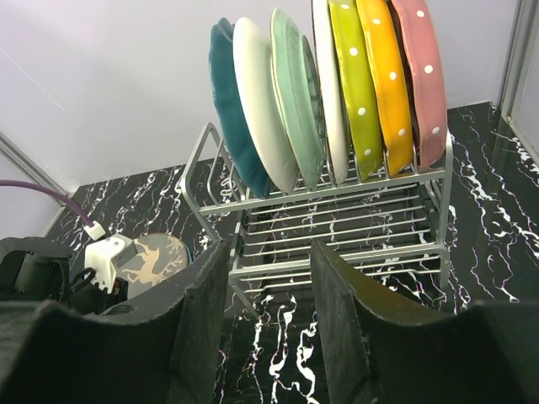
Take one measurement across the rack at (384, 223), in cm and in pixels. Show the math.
Real size: about 30.9 cm
Edge pixels: (196, 217), (446, 226)
Apparent size = sqrt((446 - 196)^2 + (226 - 217)^2) = 250 px
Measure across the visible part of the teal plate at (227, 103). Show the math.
Real size: about 18.7 cm
Edge pixels: (214, 26), (256, 195)
Apparent size = sqrt((256 - 214)^2 + (195 - 26)^2) = 174 px
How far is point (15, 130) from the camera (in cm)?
85.1
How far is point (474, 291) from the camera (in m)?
0.444
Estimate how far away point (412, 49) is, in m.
0.259
